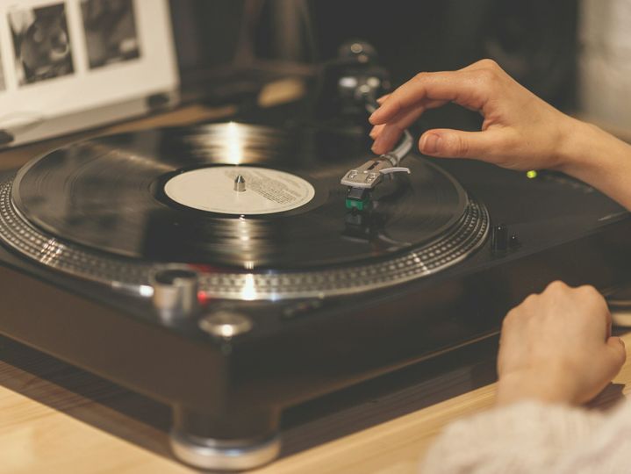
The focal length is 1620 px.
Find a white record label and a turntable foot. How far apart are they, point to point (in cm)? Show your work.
White record label: pixel (236, 201), depth: about 105.8 cm
Turntable foot: pixel (225, 437), depth: about 91.8 cm
Gap across the image: about 13.7 cm
Depth gap = 105.8 - 91.8 = 14.0 cm
Total distance = sqrt(gap across the image^2 + depth gap^2) = sqrt(13.7^2 + 14.0^2) = 19.6 cm
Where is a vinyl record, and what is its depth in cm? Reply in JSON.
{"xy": [221, 218], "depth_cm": 102.0}
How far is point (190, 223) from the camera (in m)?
1.004
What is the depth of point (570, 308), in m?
0.976
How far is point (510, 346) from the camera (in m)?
0.960
